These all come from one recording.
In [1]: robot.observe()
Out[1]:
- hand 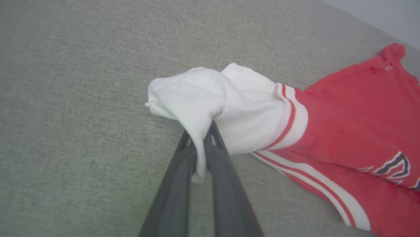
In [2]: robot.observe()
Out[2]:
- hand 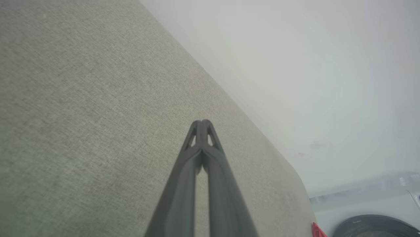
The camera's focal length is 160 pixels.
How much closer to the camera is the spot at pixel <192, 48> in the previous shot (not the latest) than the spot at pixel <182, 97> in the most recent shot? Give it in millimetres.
108 millimetres

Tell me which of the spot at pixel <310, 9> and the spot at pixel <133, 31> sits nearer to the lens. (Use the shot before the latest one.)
the spot at pixel <133, 31>

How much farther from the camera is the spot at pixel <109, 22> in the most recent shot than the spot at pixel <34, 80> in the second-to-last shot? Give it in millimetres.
115 millimetres

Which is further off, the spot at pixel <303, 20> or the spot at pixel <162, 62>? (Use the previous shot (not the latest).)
the spot at pixel <303, 20>

